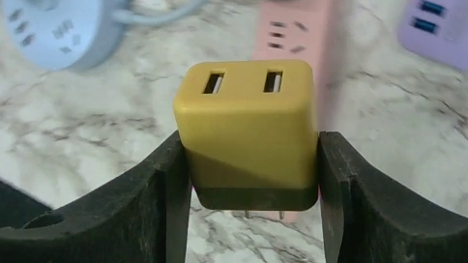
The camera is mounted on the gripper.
Q: Does the yellow plug at (245, 102) measure less than 1.7 centimetres from side to side? (Y/N)
A: N
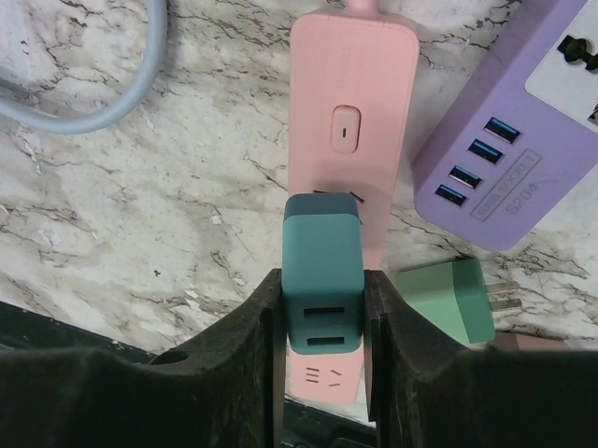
Q: Does the teal plug at (320, 240) measure less than 5.6 centimetres from side to side? (Y/N)
A: Y
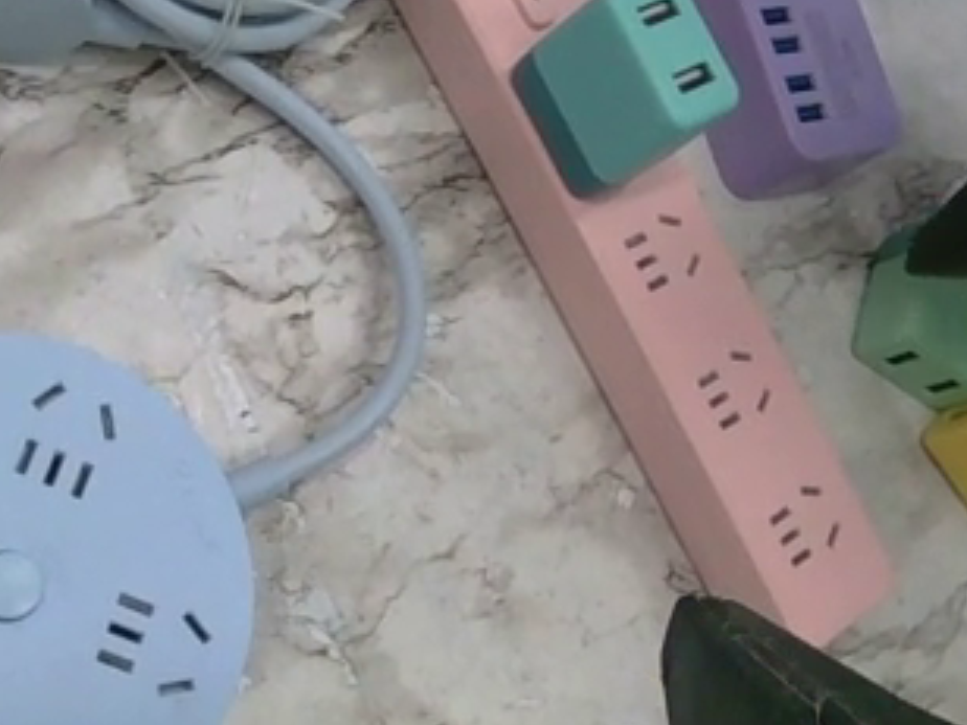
Q: Does the plug at (623, 83) measure less than 2 centimetres from side to side? (Y/N)
A: N
